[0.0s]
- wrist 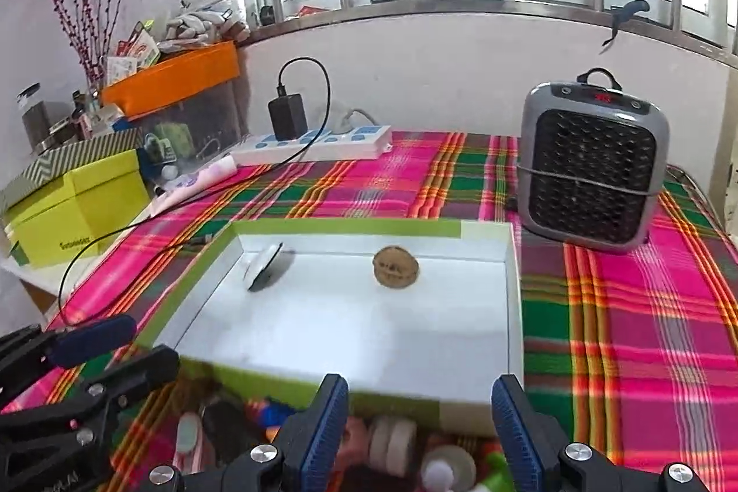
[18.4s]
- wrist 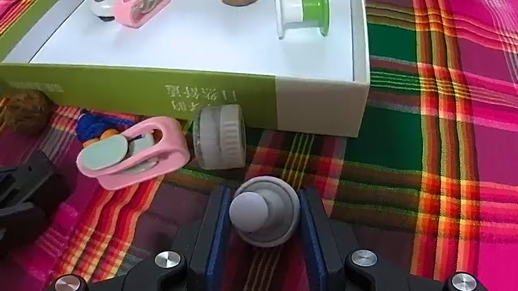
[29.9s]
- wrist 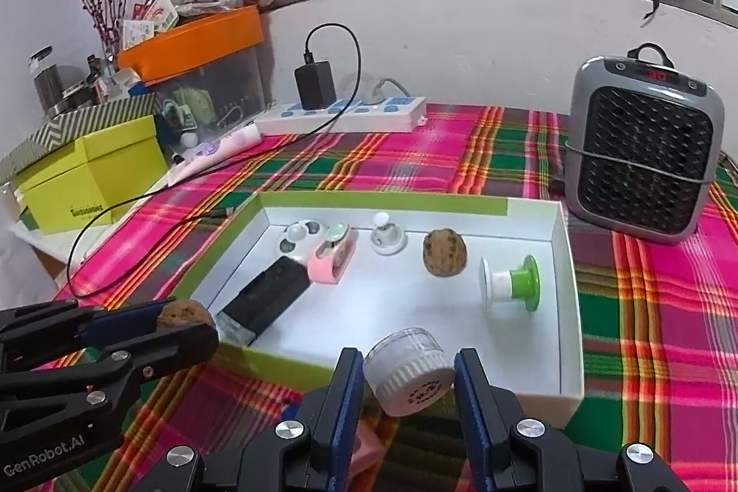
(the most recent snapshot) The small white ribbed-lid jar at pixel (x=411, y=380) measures 2.5 cm across.
